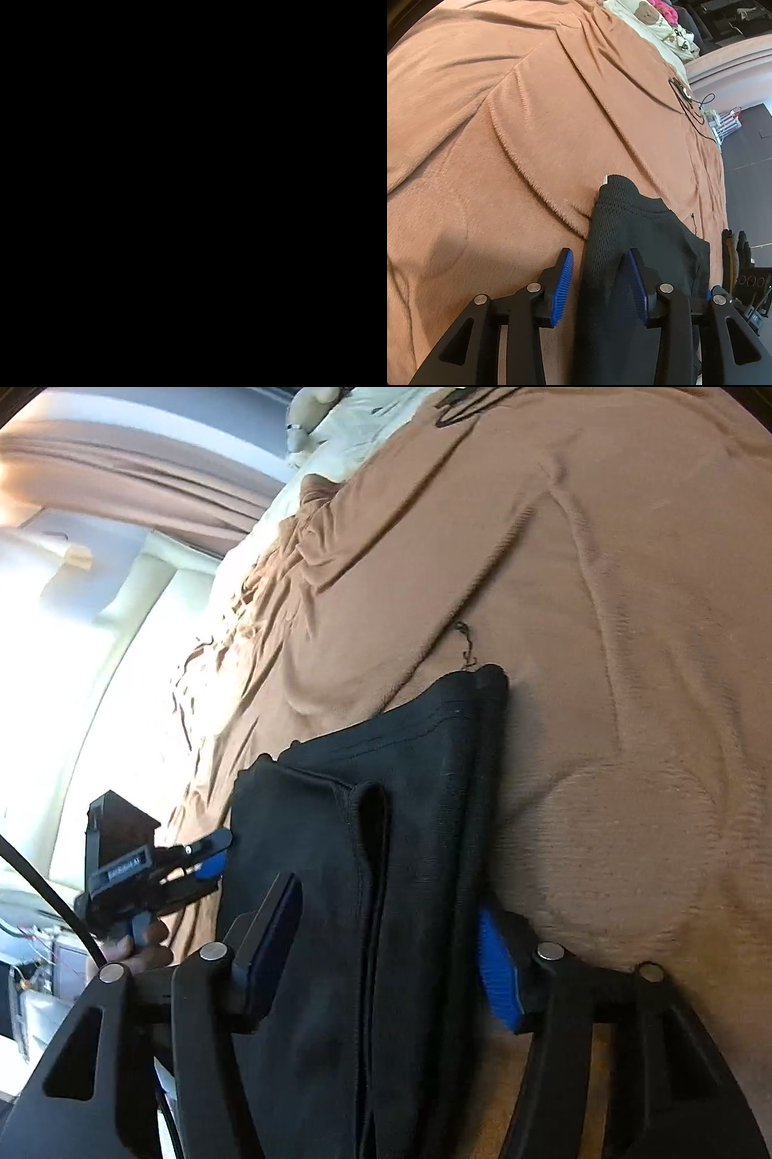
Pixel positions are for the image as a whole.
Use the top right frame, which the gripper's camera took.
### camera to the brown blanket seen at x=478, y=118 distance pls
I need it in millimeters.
104 millimeters

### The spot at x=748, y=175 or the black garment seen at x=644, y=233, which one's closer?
the black garment seen at x=644, y=233

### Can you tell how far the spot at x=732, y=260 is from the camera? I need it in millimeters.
371 millimeters

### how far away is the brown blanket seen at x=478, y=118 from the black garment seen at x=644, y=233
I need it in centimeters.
16 centimeters

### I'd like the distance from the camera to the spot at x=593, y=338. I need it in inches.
4 inches

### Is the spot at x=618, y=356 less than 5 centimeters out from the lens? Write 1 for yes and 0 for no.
0

